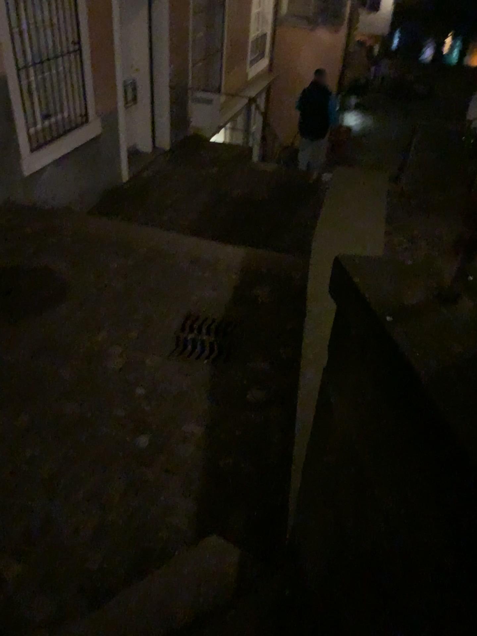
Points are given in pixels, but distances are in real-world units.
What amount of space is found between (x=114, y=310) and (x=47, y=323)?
421 mm

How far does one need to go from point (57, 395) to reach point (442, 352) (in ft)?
7.65

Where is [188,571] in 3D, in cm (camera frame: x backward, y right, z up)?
(-185, -17, -91)

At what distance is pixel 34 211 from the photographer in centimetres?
456

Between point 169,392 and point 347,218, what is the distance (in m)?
2.03

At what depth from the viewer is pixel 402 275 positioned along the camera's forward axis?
1.07 m

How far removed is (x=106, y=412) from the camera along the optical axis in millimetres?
2697

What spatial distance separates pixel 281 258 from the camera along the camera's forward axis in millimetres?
4215

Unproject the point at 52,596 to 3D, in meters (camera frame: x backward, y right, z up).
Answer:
(-1.88, -0.66, -1.02)

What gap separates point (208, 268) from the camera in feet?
13.1

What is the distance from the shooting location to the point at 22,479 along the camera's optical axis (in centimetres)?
231

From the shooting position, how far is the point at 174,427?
2.64m

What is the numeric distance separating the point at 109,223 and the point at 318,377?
2.57 metres

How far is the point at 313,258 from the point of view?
3.52m

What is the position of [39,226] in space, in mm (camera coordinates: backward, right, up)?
(-4340, -1630, 701)

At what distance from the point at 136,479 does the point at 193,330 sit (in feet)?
3.94

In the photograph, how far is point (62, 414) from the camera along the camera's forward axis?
8.72ft

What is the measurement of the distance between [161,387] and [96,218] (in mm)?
2196
